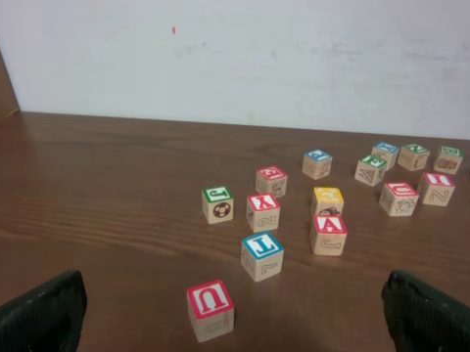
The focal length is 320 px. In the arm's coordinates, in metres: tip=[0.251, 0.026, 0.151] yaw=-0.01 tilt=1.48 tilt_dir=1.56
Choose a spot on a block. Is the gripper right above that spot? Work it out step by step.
Block: at (261, 247)
Where the gripper would land: below the picture
Offset right in the picture ≈ 0.031 m
Offset up in the picture ≈ 0.156 m
Picture right, in the arm's axes = (cos(yaw), sin(yaw)) = (cos(-0.01), sin(-0.01)) = (1.000, -0.010)
Picture up, in the arm's axes = (-sin(yaw), cos(yaw)) = (0.010, 1.000)
Move = offset right · picture right + offset up · picture up = 0.031 · (1.000, -0.010) + 0.156 · (0.010, 1.000) = (0.033, 0.156) m
New position = tip + move = (0.251, 0.026) + (0.033, 0.156) = (0.284, 0.182) m
Distance to move = √(0.033² + 0.156²) = 0.159 m
Lined up (within 0.02 m)? 0.159 ≥ 0.02, so no
